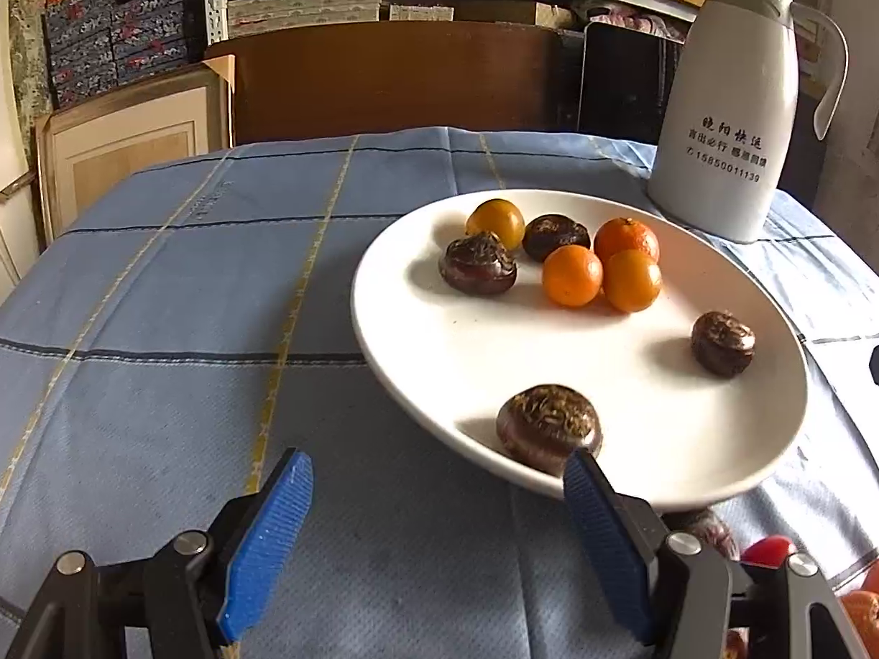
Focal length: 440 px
Prompt: If you packed items into a bag while scanning the picture left to right, would the cherry tomato near x=772, y=550 go in after the tangerine near x=572, y=272?
[A] no [B] yes
Response: [B] yes

Prompt: Ranked by vertical place in the image, with rank 1 nearest the top edge, which of the dark round fruit near x=476, y=265 or the cherry tomato near x=772, y=550 has the higher-numbered rank?
[A] the cherry tomato [B] the dark round fruit
Response: [A] the cherry tomato

Prompt: Scanning the photo from the right edge inward, does the white thermos jug show up later than the tangerine near x=572, y=272?
[A] no [B] yes
Response: [A] no

Prompt: If a vertical crop line were drawn between the white thermos jug and the dark round fruit near x=476, y=265, which side, right or left, should you keep to retain the white thermos jug?
[A] right [B] left
Response: [A] right

Prompt: Sliding the dark round fruit near x=476, y=265 away from the cherry tomato near x=772, y=550? Push it right or left, as the camera sees it?
[A] right [B] left
Response: [B] left

